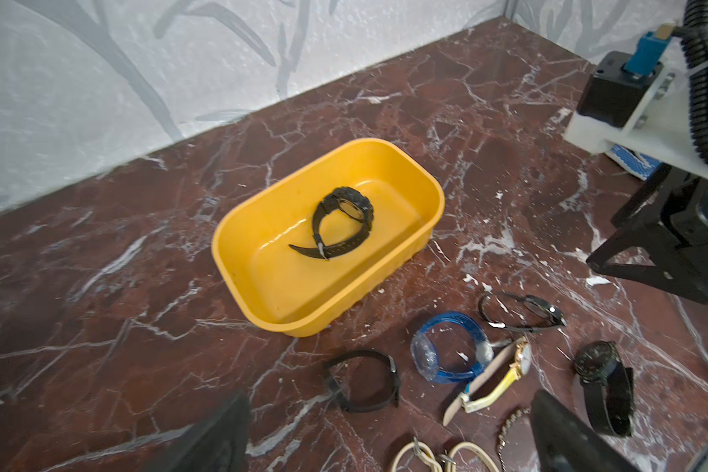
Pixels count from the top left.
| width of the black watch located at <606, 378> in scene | 0.05 m |
